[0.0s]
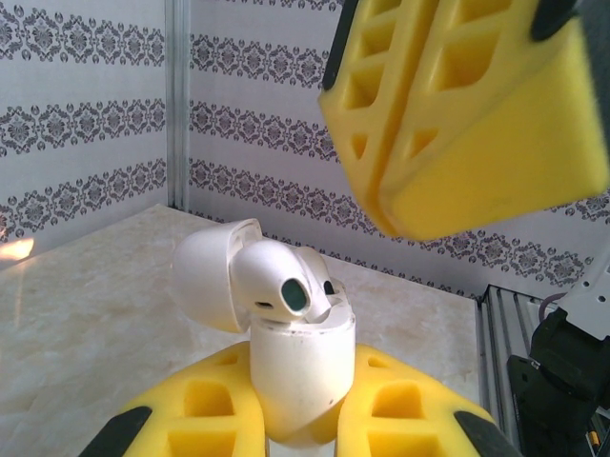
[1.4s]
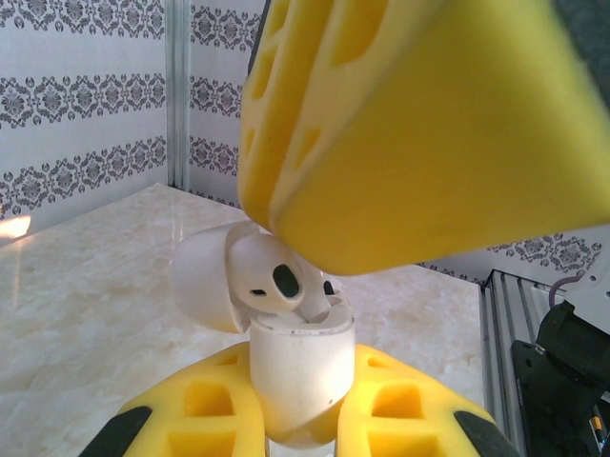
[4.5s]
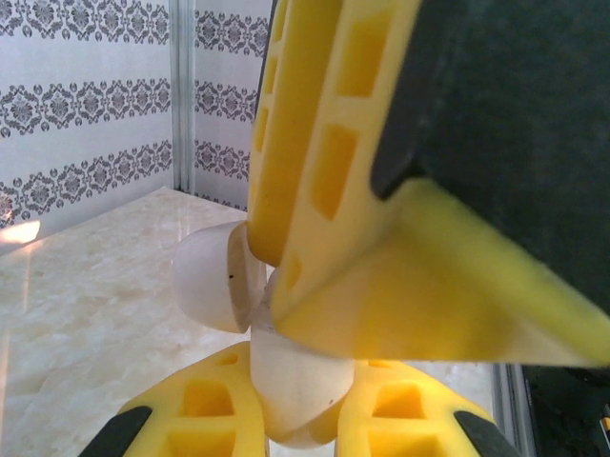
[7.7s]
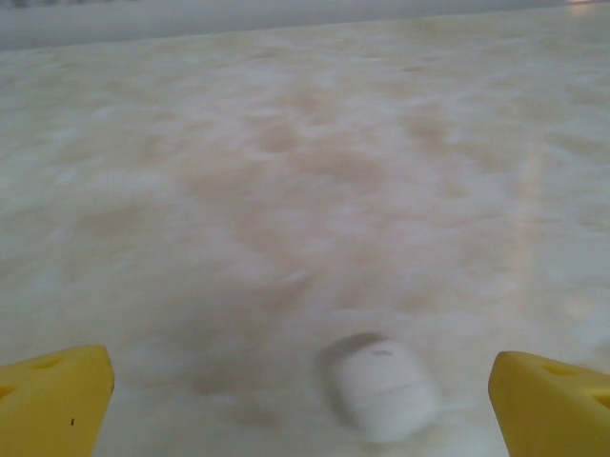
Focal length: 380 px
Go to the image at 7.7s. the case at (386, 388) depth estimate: 0.187 m
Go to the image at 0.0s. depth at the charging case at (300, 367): 0.071 m
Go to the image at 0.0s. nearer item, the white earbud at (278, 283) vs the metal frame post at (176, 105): the white earbud
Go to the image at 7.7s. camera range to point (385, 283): 0.245 m
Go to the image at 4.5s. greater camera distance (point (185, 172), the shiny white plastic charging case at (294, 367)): point (185, 172)
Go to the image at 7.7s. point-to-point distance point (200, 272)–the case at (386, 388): 0.136 m
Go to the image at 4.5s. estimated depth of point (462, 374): 0.465 m
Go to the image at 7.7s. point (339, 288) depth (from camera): 0.243 m
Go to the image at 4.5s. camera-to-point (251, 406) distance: 0.064 m
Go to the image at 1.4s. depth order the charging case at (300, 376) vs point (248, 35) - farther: point (248, 35)
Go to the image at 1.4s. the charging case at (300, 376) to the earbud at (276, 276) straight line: 0.018 m
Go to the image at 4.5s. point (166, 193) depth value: 0.837 m
